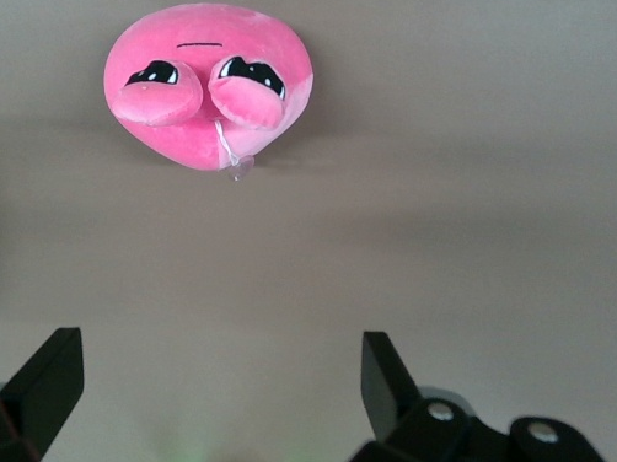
Operator: Q: lateral offset of the toy at (208, 81) from the end effector's fingertips.
Robot: Left: 1 inch
Operator: Tell me the distance from the viewpoint to the toy at (208, 81).
Robot: 14 inches
